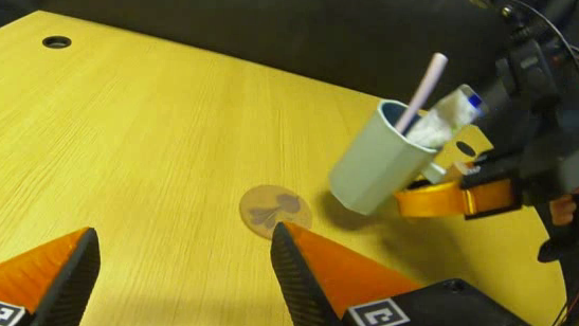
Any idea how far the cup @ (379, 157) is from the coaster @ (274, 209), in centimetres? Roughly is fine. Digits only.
13
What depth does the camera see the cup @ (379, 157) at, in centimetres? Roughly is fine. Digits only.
29
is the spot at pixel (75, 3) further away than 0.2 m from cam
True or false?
true
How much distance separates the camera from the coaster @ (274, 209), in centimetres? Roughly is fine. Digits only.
35
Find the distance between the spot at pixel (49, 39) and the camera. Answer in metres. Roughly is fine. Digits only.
0.41
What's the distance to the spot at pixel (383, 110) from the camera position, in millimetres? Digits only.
314
